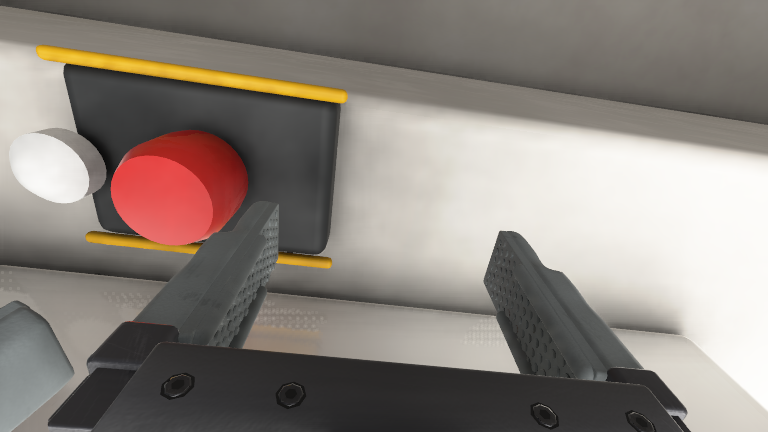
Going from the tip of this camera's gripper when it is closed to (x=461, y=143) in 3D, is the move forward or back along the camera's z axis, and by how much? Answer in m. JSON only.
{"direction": "forward", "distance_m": 0.068}

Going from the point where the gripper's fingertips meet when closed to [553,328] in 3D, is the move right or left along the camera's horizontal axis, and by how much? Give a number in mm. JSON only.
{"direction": "right", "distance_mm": 47}

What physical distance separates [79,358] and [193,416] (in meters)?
0.203

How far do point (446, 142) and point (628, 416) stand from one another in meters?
0.179

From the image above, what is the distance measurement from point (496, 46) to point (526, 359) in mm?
896

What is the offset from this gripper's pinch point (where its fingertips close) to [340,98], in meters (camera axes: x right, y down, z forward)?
(-0.024, -0.072, 0.021)

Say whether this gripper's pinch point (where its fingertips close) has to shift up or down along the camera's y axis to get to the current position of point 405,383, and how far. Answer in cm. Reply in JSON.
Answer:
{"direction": "down", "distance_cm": 1.7}

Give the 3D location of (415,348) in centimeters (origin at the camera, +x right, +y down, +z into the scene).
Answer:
(2.1, 8.9, 23.1)

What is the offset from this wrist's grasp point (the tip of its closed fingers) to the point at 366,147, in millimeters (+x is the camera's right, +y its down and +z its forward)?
(-13, -57, 68)

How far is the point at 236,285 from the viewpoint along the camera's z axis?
3.75 inches

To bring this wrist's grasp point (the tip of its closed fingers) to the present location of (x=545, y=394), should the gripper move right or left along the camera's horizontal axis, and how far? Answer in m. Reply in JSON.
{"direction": "right", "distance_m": 0.028}

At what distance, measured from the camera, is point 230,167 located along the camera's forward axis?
0.557 ft

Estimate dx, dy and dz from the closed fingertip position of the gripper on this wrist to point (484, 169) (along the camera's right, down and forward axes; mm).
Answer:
(66, -44, 75)

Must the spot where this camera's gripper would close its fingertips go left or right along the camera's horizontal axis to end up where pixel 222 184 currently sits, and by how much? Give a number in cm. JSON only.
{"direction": "left", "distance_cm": 7.7}

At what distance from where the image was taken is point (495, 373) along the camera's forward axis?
66mm

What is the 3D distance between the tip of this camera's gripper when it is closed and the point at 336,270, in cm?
11.8

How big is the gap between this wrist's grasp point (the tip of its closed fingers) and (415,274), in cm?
11.8

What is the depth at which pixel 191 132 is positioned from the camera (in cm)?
17.0

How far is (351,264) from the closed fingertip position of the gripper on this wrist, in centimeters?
11.2

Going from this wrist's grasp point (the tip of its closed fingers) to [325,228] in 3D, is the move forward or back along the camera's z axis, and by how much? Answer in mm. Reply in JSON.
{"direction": "forward", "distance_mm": 61}
